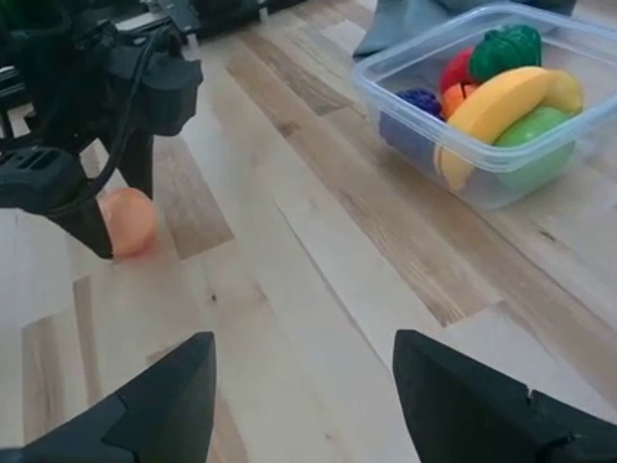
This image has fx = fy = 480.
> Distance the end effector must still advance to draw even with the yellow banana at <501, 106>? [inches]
9.6 inches
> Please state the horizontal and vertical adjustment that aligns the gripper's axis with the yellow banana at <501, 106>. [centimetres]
Right 15.2 centimetres and up 4.5 centimetres
